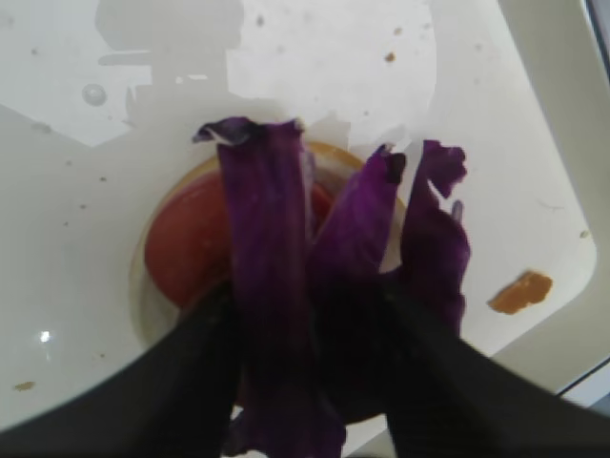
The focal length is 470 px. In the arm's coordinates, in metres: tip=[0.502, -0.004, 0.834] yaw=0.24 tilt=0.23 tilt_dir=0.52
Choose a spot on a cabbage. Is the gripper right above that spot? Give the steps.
Cabbage: pixel (324, 316)
Where the gripper would land: (309, 315)
Gap right in the picture ≈ 0.003 m
Gap up in the picture ≈ 0.002 m
Picture right, in the arm's axes = (cos(yaw), sin(yaw)) = (cos(0.24), sin(0.24)) = (0.971, 0.238)
Picture up, in the arm's axes = (-sin(yaw), cos(yaw)) = (-0.238, 0.971)
Move = gap right × picture right + gap up × picture up = 0.003 × (0.971, 0.238) + 0.002 × (-0.238, 0.971) = (0.002, 0.003) m
Goal = tip + move = (0.502, -0.004) + (0.002, 0.003) = (0.504, -0.001) m
Length of the move = √(0.002² + 0.003²) = 0.004 m
Lined up (within 0.02 m)? 0.004 < 0.02, so yes
